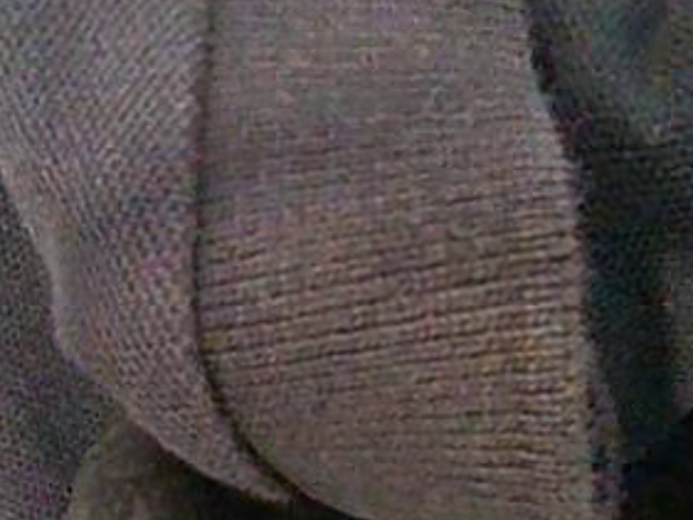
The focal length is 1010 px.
<question>What's the camera depth reading for the dark knitted garment at 304,171? Round it.</question>
<answer>6 centimetres</answer>
<question>Give me the depth of pixel 62,183. Round it.</question>
<answer>7 centimetres</answer>
<question>From where this photo was taken, how far away is pixel 183,407? Round it.</question>
<answer>7 centimetres</answer>
<question>Report the depth value at pixel 605,319. Round it.</question>
<answer>7 centimetres</answer>
<question>Need depth of pixel 136,240 from the camera. Round it.</question>
<answer>7 centimetres</answer>
<question>Guess how far pixel 208,186 is from the lens. Round it.</question>
<answer>6 centimetres</answer>
